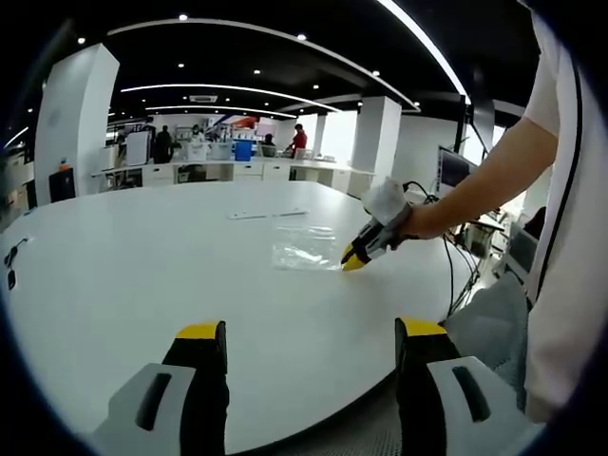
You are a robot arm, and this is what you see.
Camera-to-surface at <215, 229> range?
~20.4 inches
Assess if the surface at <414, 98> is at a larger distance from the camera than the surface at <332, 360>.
yes
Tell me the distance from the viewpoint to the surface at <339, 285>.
~14.9 inches
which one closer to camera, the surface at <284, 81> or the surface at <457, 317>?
the surface at <457, 317>
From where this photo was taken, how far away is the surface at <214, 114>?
~218.4 inches
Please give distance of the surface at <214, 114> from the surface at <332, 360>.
~294.7 inches
